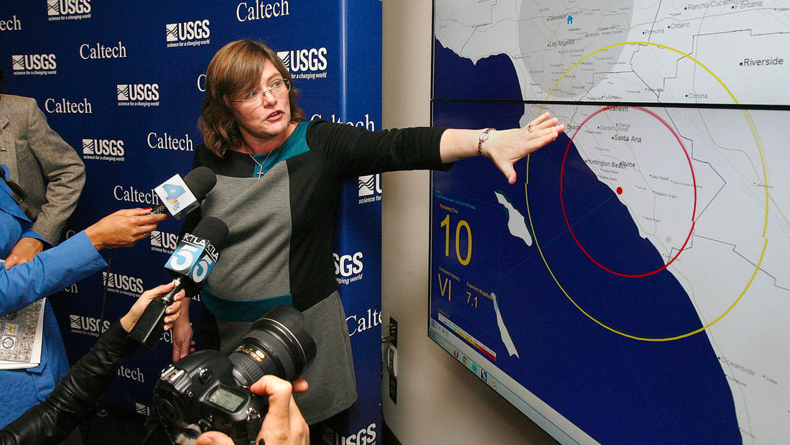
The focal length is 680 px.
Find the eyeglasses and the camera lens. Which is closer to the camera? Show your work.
Eyeglasses: pixel (258, 95), depth ≈ 133.8 cm
Camera lens: pixel (274, 347), depth ≈ 97.5 cm
Comparison: 97.5 < 133.8
Answer: camera lens
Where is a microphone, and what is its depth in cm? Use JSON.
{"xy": [184, 275], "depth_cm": 110.7}
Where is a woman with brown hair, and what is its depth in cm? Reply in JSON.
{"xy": [302, 205], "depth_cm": 137.0}
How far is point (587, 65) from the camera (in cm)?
106.9
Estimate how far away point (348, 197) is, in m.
1.626
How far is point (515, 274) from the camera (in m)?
1.279
